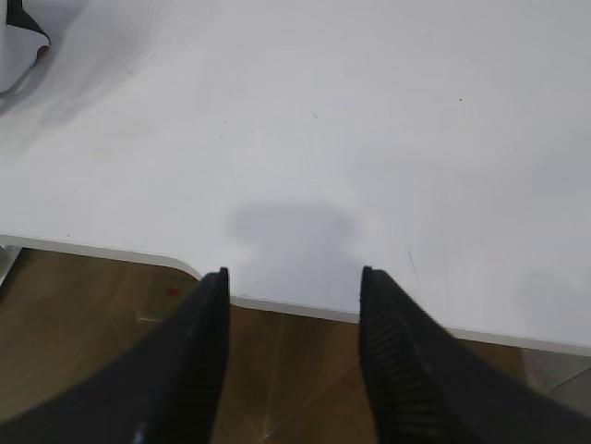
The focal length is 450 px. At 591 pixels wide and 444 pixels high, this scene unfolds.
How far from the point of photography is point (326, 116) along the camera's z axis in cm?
45.0

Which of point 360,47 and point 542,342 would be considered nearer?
point 542,342

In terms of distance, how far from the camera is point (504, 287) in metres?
0.348

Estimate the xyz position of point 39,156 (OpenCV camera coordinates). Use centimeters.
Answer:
(-22.6, -4.2, 40.0)

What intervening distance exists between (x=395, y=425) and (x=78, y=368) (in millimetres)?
1148

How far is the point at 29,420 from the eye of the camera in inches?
2.40

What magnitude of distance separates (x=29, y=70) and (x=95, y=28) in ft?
0.308

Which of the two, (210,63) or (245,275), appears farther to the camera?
(210,63)

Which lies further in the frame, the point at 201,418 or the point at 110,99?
the point at 110,99

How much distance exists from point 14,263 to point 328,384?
86.7 centimetres

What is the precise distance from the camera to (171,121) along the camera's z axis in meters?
0.433

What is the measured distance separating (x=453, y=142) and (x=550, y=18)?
0.270 meters

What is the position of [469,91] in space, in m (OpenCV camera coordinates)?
(0.181, -0.120, 0.481)

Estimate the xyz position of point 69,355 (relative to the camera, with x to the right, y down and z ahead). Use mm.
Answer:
(-534, 352, 1070)

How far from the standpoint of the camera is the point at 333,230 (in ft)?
1.216

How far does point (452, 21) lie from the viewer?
21.75 inches

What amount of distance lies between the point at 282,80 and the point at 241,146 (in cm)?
10.3

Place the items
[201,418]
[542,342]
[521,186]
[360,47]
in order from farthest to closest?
[360,47], [521,186], [542,342], [201,418]

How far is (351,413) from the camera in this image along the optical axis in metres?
1.031

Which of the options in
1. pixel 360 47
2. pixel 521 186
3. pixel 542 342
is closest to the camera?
pixel 542 342

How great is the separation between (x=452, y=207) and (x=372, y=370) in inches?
12.13

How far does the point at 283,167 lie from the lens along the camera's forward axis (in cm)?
40.7

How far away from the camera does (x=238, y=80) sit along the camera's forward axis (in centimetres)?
47.3
